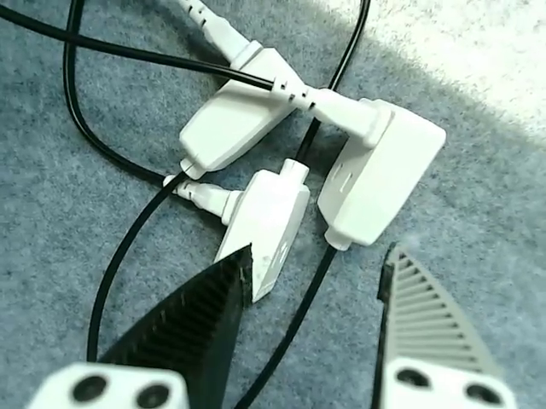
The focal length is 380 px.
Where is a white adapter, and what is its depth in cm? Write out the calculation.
Location: (370, 182)
Edge pixels: (329, 242), (414, 113)
Apparent size = √((414 - 329)² + (242 - 113)²) = 154 px
Actual size ≈ 5.4 cm
Depth = focal length · actual size / apparent size = 380 · 5.4 / 154 = 13.3 cm
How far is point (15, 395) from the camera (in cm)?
18.6
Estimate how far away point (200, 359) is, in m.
0.084
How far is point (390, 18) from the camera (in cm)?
14.9
